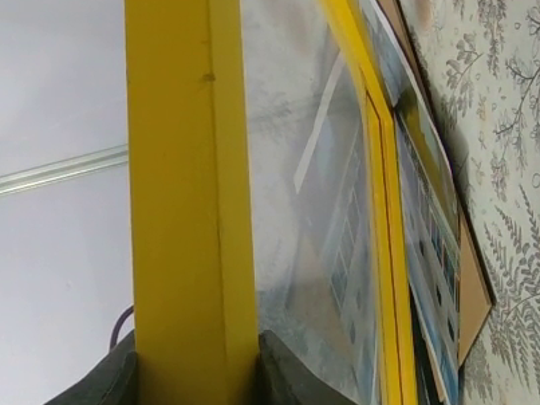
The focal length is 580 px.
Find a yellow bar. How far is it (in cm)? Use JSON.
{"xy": [190, 217], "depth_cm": 11.0}
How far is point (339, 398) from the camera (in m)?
0.094
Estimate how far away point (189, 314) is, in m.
0.109
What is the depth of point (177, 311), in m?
0.110
